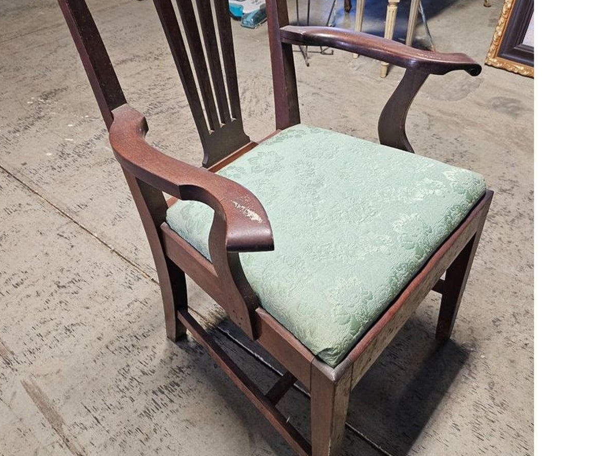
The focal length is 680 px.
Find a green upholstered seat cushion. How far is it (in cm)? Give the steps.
Position in the image: (337, 229)
Edges: (209, 257), (483, 191)
Size in the image = sqrt((483 - 209)**2 + (257 - 191)**2) = 282 px
Physical size ~ 48.0 cm
Distance = focal length * physical size / size in the image = 680 * 48.0 / 282 = 115.7 cm
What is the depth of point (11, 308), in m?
1.501
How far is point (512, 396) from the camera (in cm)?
133.6
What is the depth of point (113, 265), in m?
1.576
